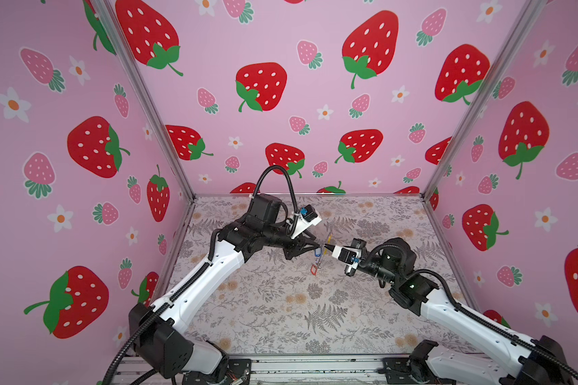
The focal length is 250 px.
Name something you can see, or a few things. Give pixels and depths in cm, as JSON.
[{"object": "aluminium frame rail front", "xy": [372, 381], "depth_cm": 74.8}]
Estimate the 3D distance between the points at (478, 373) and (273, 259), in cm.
70.6
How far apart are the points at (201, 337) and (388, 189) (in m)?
1.055
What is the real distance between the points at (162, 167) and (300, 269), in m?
0.702
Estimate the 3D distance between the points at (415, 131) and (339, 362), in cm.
91.7
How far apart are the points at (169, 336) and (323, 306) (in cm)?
59.8
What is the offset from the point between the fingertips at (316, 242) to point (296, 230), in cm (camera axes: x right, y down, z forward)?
-5.8, -4.1, -11.0
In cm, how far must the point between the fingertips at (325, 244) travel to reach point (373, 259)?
14.0
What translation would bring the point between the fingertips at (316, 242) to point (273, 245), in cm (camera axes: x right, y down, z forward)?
-11.5, 0.0, -8.4
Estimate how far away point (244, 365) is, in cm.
76.3
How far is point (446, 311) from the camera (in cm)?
51.2
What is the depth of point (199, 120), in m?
0.960
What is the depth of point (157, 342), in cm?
40.1
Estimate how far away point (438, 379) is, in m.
0.741
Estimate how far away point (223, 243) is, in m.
0.518
